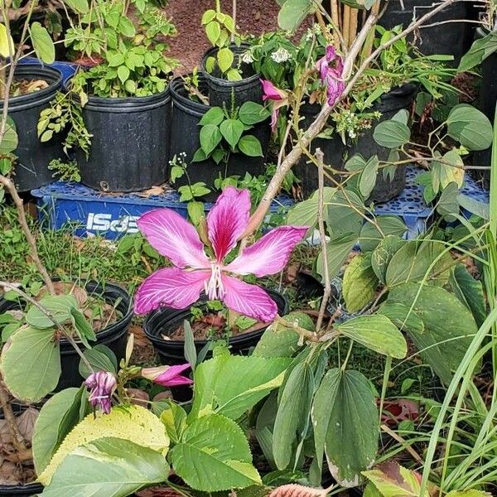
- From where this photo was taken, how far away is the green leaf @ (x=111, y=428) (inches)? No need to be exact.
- I'd say 43 in.
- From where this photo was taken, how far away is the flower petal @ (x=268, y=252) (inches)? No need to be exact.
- I'd say 39 in.
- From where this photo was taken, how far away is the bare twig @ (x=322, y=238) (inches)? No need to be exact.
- I'd say 44 in.
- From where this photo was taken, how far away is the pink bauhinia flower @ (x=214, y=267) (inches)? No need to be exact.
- I'd say 39 in.
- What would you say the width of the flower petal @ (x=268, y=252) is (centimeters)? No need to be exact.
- roughly 3 cm
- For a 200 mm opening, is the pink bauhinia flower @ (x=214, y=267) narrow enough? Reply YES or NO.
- YES
